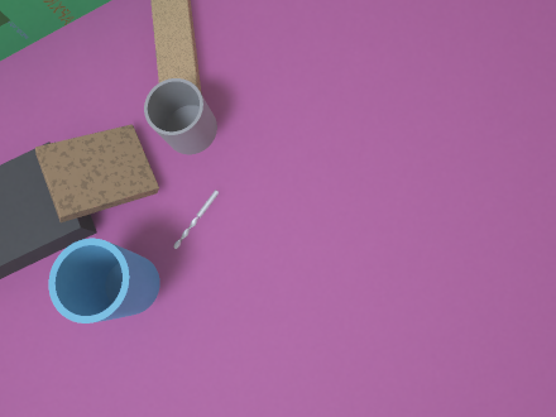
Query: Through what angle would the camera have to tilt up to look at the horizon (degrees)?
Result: 79°
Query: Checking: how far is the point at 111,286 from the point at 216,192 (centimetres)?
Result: 10.9cm
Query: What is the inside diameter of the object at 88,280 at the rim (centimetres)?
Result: 4.5cm
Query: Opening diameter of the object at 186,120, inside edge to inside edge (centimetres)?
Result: 4.0cm
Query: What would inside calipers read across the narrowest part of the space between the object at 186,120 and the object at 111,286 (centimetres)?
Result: 8.6cm
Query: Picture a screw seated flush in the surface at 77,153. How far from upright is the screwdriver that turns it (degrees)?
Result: 28°
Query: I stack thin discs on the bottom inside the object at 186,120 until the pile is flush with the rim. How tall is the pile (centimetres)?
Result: 4.9cm
